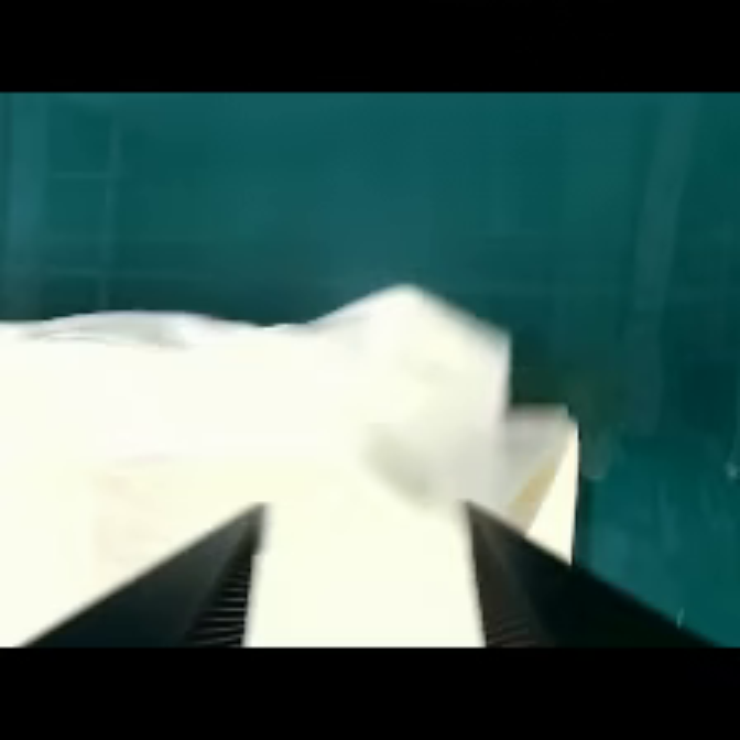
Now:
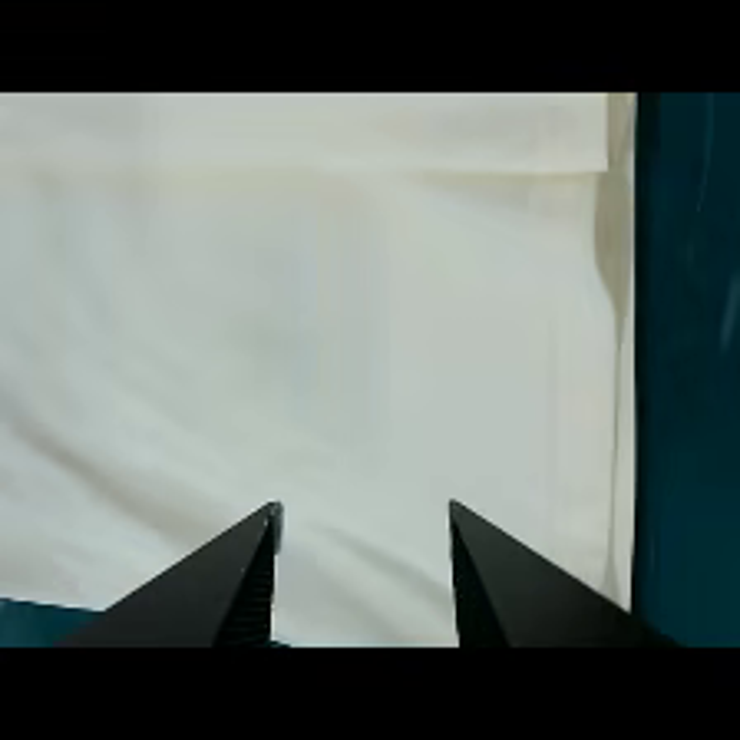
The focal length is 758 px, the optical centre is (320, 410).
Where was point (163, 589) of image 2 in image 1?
on the gripper
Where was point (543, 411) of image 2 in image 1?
out of view
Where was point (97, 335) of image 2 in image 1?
out of view
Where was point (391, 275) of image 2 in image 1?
out of view
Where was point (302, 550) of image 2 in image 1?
out of view
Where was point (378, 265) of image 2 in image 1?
out of view
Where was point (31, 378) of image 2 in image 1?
out of view
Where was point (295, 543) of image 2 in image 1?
out of view
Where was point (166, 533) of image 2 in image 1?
out of view
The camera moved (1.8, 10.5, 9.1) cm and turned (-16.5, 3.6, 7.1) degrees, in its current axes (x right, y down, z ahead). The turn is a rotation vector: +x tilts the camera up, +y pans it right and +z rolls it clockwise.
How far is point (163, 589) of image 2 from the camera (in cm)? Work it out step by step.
Same point in image 1: it moves with the camera, so can't triangulate
Estimated depth ≈ 12.1 cm
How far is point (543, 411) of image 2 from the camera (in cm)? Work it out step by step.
Same point in image 1: out of view, so can't triangulate
Estimated depth ≈ 28.1 cm
